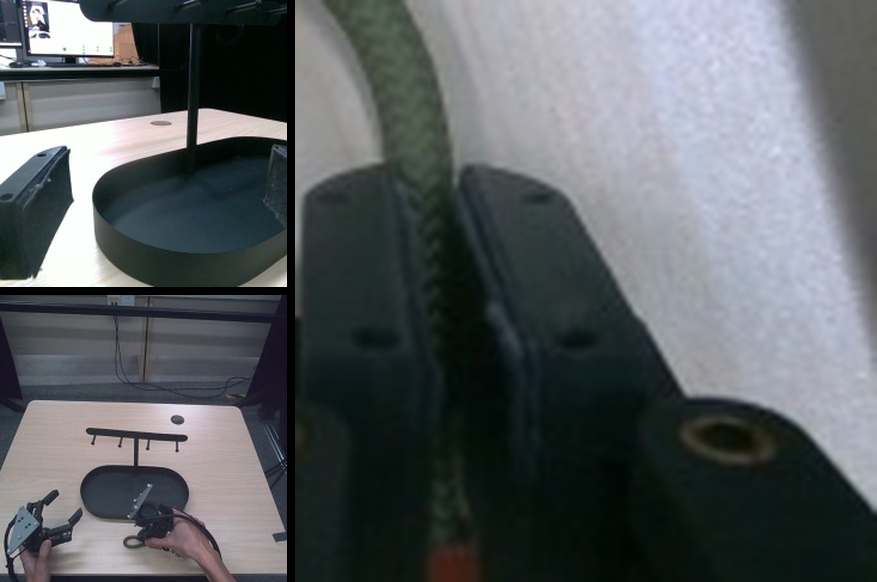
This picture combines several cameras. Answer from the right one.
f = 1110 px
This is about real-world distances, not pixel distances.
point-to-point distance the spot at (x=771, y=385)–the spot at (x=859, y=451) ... 10 millimeters.
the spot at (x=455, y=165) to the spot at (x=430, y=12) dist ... 22 millimeters.
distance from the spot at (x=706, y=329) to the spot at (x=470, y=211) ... 34 millimeters.
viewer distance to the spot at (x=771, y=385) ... 116 millimeters.
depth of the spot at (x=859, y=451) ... 117 millimeters.
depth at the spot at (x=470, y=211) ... 89 millimeters.
